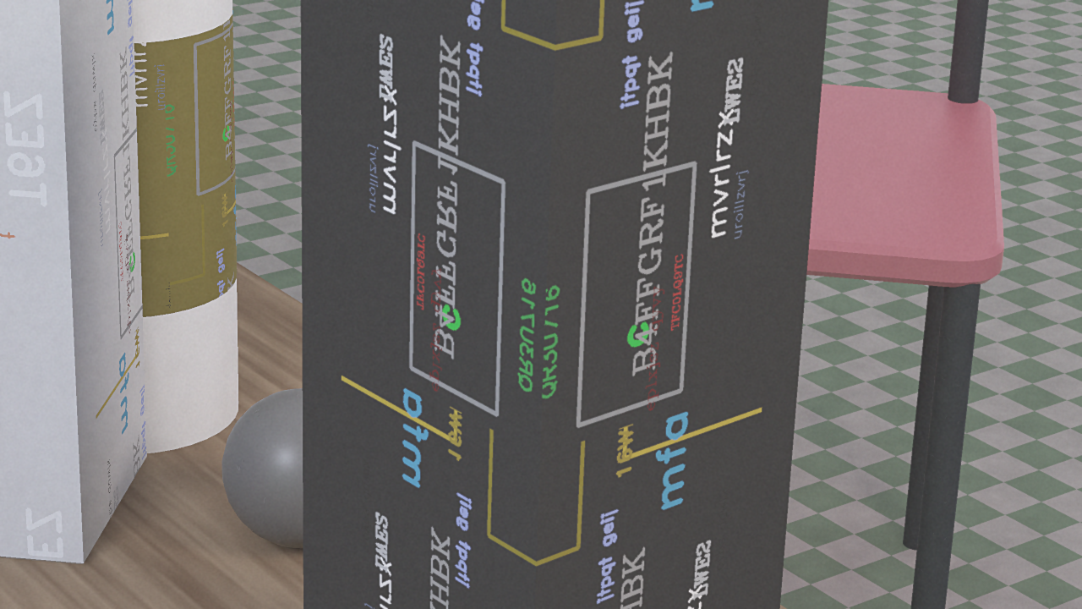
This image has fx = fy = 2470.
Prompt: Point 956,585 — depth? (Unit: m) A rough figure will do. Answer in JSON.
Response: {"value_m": 2.36}

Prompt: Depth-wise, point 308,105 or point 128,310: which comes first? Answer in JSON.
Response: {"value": "point 308,105"}

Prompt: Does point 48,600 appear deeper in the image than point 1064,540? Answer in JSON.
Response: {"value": false}

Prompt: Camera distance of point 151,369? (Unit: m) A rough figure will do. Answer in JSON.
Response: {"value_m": 0.66}

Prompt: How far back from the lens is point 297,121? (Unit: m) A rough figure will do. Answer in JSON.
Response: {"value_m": 3.58}

